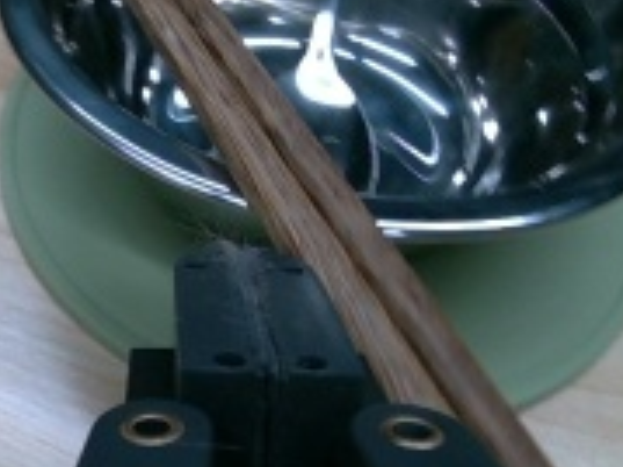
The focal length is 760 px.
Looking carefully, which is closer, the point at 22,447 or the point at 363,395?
the point at 363,395

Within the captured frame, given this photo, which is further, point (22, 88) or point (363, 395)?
point (22, 88)

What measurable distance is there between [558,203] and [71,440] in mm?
94

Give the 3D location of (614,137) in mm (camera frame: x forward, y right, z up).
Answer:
(146, 52, 16)

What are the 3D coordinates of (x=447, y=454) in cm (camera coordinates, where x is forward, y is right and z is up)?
(7.0, 1.2, -2.0)

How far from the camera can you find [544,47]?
7.47 inches

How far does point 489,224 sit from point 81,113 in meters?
0.066

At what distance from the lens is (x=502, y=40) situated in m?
0.197

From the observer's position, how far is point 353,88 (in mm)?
199

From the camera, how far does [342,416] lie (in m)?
0.077

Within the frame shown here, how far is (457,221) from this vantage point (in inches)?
4.29

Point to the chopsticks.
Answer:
[224, 60]

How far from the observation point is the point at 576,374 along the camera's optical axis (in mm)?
165

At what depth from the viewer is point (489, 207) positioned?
0.121 m

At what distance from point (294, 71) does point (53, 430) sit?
101mm

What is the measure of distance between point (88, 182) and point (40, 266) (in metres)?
0.026

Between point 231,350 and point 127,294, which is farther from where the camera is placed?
point 127,294

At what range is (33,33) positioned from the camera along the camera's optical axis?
0.424ft
